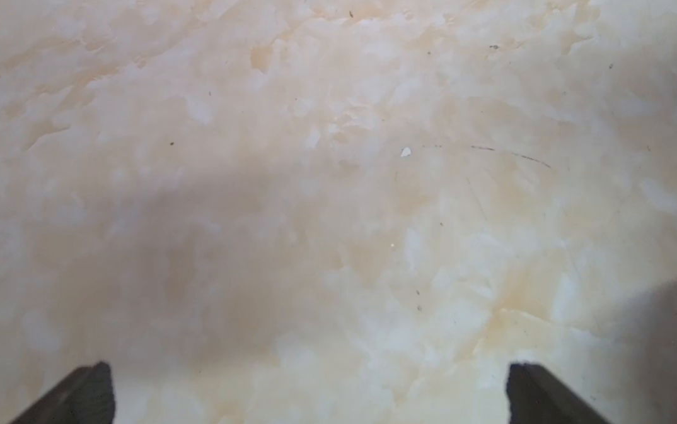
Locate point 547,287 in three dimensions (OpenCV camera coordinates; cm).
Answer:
(11.0, 3.5, 24.5)

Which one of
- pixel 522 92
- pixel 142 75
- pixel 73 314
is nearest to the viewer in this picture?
pixel 73 314

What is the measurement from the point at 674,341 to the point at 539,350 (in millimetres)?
71

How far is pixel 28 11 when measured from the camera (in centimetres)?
25.6

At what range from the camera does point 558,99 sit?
278 mm

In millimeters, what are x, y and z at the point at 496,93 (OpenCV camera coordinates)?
(100, -72, 274)

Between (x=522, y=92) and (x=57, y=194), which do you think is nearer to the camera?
(x=57, y=194)

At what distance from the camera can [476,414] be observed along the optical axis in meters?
0.225

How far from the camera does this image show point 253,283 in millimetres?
228

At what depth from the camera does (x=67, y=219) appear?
0.740 feet

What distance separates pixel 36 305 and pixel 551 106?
31.5 cm

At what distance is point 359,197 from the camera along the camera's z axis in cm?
24.7

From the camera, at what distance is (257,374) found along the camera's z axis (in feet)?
0.715

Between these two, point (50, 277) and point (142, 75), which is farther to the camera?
point (142, 75)

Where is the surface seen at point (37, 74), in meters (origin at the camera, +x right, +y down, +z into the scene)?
(-0.192, -0.082, 0.245)

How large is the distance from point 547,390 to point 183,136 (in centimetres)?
21.6

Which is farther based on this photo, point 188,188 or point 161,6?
point 161,6

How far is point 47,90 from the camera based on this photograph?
24.3 centimetres

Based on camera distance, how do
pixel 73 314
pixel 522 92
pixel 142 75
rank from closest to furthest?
pixel 73 314 → pixel 142 75 → pixel 522 92

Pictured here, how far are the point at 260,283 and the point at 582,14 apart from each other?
279 millimetres

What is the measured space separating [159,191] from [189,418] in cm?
10.8

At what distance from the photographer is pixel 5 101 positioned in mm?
239
